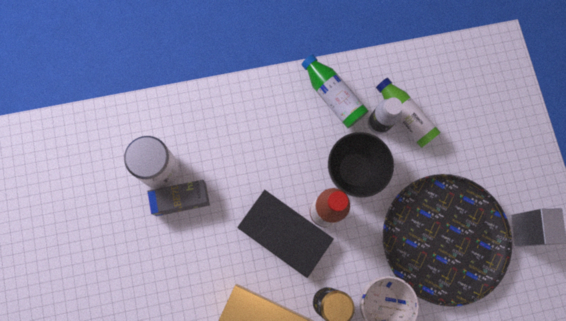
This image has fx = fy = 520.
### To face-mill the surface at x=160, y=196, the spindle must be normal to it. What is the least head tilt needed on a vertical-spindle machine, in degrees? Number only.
0

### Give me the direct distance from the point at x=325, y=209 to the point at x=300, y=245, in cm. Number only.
12.5

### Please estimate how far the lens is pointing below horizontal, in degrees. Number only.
78

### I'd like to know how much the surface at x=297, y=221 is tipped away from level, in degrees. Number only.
0

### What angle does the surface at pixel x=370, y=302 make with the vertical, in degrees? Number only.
90

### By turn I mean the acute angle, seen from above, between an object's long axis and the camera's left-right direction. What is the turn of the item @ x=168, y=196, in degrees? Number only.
12

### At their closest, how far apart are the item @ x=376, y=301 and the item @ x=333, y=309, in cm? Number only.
2.2

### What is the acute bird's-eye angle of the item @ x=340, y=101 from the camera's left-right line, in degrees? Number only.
51

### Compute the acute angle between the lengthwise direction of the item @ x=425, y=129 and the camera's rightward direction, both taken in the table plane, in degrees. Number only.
52

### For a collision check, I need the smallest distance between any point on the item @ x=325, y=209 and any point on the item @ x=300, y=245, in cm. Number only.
0.6

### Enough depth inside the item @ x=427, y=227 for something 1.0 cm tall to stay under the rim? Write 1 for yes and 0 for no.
1

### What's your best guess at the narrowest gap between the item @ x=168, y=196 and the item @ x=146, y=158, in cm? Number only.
0.8

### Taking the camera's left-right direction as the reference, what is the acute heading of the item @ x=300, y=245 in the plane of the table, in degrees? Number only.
35

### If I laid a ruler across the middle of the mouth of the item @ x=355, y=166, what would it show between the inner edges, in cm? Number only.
11.1

